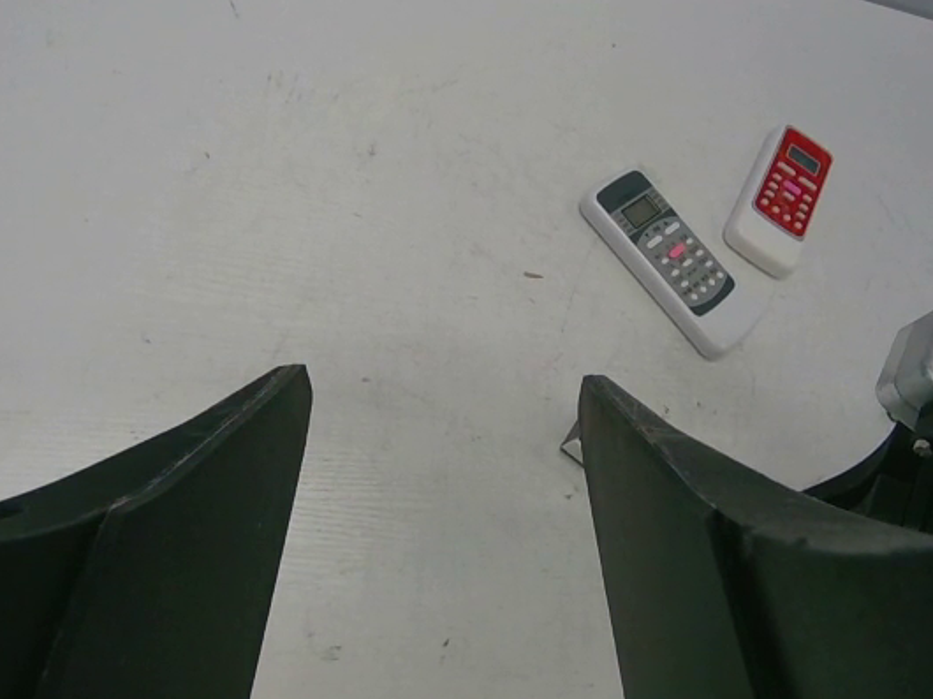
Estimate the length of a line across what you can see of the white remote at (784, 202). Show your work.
Physical size ≈ 5.2 cm
Edge pixels: (745, 184), (811, 215)
Size in pixels = √((811 - 745)² + (215 - 184)²) = 73 px
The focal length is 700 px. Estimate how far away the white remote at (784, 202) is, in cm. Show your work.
Distance from the camera = focal length · physical size / size in pixels = 700 · 5.2 / 73 = 49.9 cm
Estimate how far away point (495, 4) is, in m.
0.506
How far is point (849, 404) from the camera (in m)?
0.452
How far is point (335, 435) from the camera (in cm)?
34.8
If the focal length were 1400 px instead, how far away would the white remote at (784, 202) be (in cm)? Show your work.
Distance from the camera = focal length · physical size / size in pixels = 1400 · 5.2 / 73 = 99.7 cm
